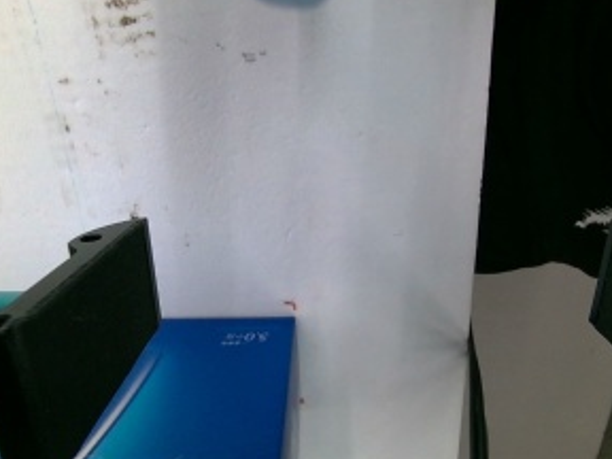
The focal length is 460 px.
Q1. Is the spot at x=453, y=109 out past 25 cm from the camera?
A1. yes

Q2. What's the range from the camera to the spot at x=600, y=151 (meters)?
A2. Approximately 0.370 m.

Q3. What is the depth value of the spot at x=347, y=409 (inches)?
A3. 16.1 in, roughly.

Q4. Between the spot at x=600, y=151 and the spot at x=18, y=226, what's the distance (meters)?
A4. About 0.466 m, straight-line.

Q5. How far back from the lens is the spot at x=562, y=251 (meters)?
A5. Roughly 0.434 m.

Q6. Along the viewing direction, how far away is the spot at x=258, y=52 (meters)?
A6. Roughly 0.309 m.

